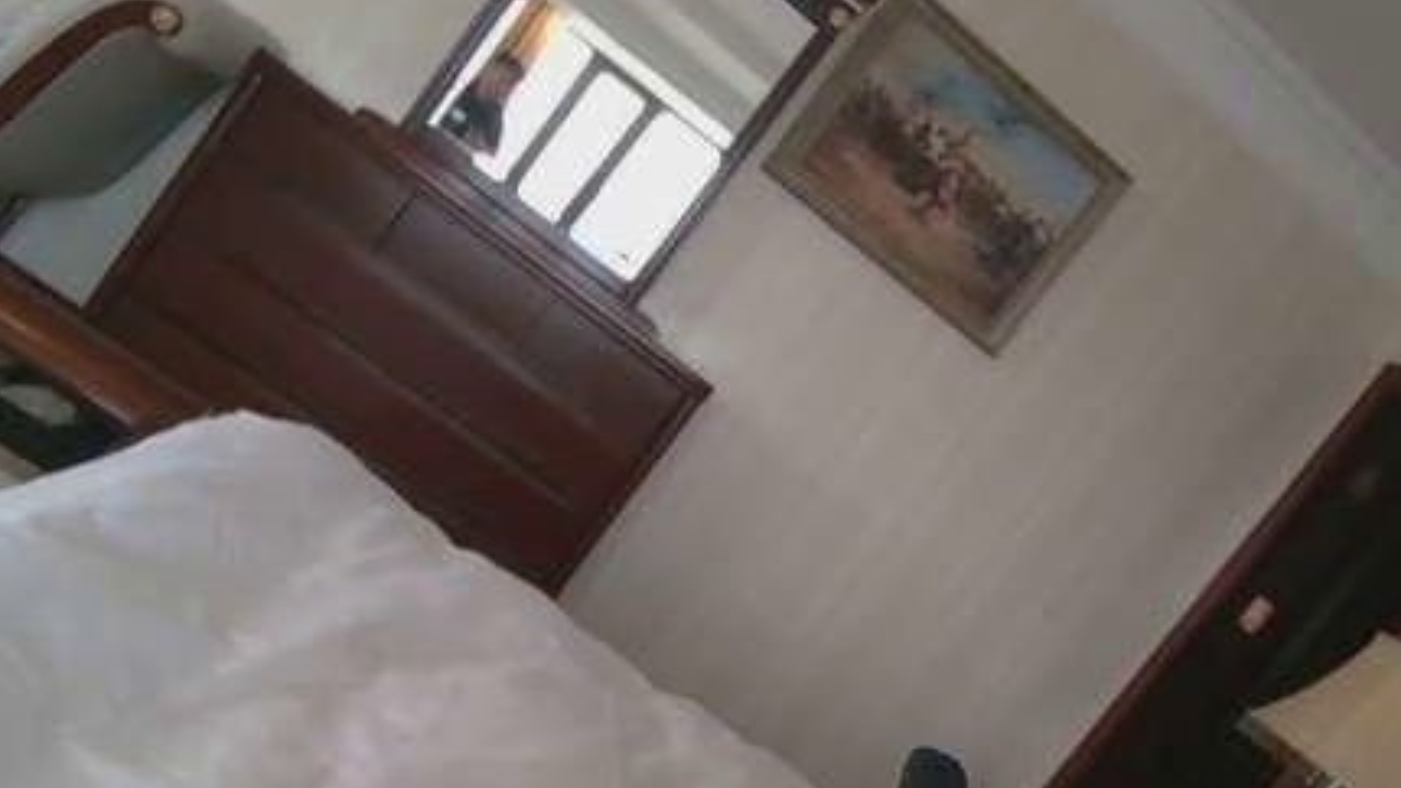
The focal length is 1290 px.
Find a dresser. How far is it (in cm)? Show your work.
Pixel: (317, 275)
Edges: (177, 180), (628, 489)
Size in pixels = √((628 - 177)² + (489 - 180)²) = 547 px
True size ≈ 114.3 cm
Depth = focal length · true size / size in pixels = 1290 · 114.3 / 547 = 269.6 cm
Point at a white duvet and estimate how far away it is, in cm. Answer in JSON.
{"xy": [200, 766], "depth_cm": 71.3}
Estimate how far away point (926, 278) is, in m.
3.45
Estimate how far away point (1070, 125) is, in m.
3.42
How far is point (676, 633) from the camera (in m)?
3.54
